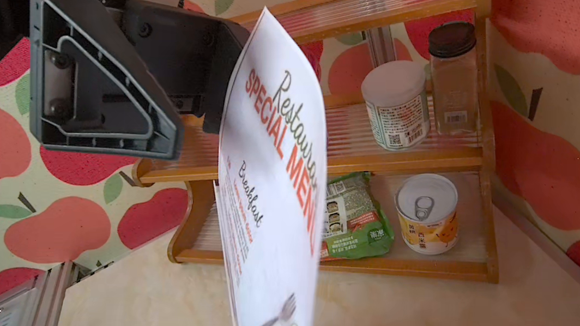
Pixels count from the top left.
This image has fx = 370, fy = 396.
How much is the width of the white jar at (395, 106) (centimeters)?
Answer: 6 cm
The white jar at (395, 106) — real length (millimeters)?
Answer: 93 mm
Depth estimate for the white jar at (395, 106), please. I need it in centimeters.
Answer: 38 cm
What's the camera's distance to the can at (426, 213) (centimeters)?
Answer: 44 cm
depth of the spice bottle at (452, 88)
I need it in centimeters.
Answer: 37 cm
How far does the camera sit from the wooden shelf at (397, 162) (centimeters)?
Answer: 40 cm
